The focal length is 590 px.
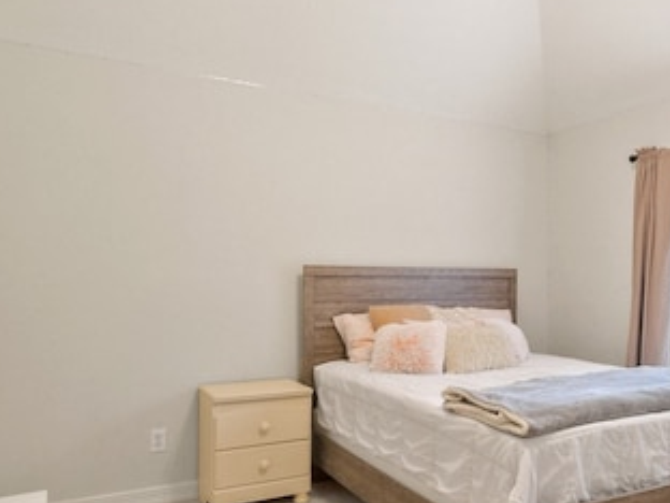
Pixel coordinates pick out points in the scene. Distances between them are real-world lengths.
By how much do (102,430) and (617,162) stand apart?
11.6 feet

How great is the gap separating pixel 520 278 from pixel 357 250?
1.39 meters

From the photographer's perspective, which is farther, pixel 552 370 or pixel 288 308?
pixel 288 308

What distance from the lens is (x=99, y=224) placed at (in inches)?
132

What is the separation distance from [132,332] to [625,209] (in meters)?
3.13

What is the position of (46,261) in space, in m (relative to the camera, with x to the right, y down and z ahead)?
(-1.41, 0.07, 3.27)

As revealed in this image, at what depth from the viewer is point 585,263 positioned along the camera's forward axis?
4.05 m

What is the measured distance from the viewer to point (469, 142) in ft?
14.0

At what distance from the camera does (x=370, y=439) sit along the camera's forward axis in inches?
108

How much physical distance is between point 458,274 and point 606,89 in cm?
159

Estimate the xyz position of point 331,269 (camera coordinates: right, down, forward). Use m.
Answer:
(0.01, 0.12, 3.72)

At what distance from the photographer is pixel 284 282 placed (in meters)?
3.70

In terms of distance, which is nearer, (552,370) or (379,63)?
(552,370)

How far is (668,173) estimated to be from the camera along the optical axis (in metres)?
3.34

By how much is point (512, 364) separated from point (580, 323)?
1.12m

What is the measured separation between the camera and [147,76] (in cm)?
348

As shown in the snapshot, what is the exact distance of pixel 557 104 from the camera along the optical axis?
422 cm

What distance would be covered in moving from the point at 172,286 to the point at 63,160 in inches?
32.3

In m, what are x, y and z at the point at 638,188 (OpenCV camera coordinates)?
(1.96, -0.41, 3.53)

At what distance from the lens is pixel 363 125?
3935 mm
